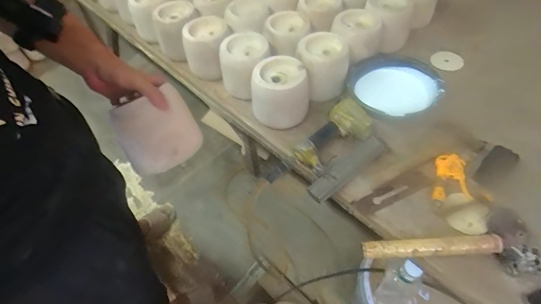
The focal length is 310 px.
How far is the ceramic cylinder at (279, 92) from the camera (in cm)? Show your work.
Edge pixels: (279, 55), (279, 129)
Actual size ≈ 18.0 cm
Apparent size = 129 - 55 = 74 px
Distance = focal length * actual size / apparent size = 310 * 18.0 / 74 = 75.4 cm
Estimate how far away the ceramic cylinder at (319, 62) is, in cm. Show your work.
Edge pixels: (322, 31), (322, 101)
Actual size ≈ 18.1 cm
Apparent size = 101 - 31 = 70 px
Distance = focal length * actual size / apparent size = 310 * 18.1 / 70 = 80.2 cm
